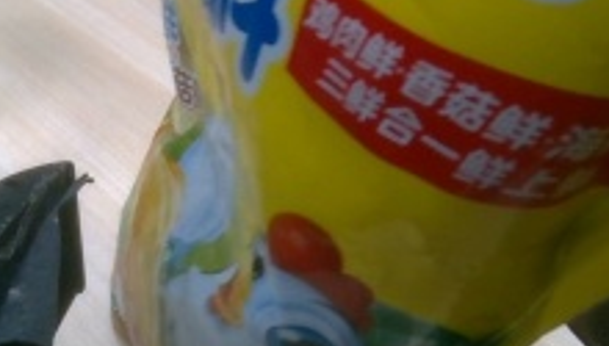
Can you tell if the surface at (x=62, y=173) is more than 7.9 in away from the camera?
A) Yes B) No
B
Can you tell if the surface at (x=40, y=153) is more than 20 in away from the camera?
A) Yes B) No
B
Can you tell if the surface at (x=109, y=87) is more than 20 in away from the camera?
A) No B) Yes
A
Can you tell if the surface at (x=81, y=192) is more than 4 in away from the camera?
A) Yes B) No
A
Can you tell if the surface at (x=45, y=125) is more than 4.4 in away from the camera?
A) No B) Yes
B
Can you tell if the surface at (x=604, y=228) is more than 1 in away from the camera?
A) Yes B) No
A
